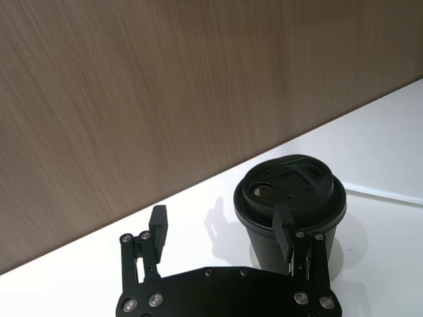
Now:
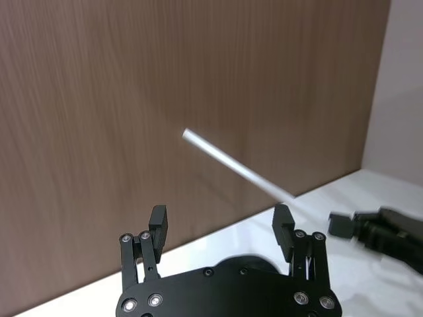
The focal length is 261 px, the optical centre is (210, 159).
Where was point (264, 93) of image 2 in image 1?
out of view
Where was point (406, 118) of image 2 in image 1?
out of view
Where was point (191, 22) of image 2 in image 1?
out of view
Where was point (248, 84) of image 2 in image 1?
out of view
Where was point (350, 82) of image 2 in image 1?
out of view
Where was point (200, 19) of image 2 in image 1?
out of view
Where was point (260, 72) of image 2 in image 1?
out of view
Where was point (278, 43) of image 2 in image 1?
out of view
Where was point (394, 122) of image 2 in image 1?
out of view
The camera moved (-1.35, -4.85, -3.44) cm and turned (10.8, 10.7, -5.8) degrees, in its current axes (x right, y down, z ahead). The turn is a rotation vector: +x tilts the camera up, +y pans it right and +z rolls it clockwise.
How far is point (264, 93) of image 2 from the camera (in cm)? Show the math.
Match in image 1: out of view, so can't triangulate
Depth ≈ 41.6 cm
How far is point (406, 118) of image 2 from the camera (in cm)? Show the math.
Match in image 1: out of view, so can't triangulate
Depth ≈ 56.6 cm
